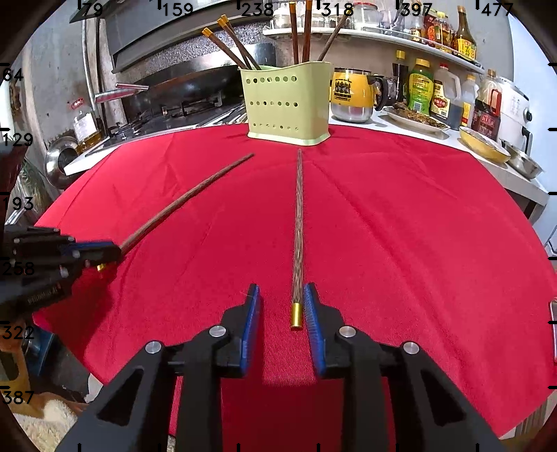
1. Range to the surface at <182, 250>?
168 mm
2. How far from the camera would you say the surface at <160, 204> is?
222 mm
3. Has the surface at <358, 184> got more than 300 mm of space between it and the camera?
No
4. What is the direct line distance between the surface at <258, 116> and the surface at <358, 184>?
216 mm
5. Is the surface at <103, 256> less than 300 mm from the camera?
Yes
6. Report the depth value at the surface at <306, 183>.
227 mm
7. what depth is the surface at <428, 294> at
122 mm
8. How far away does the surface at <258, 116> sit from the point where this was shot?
321 mm
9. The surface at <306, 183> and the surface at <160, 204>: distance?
170 mm
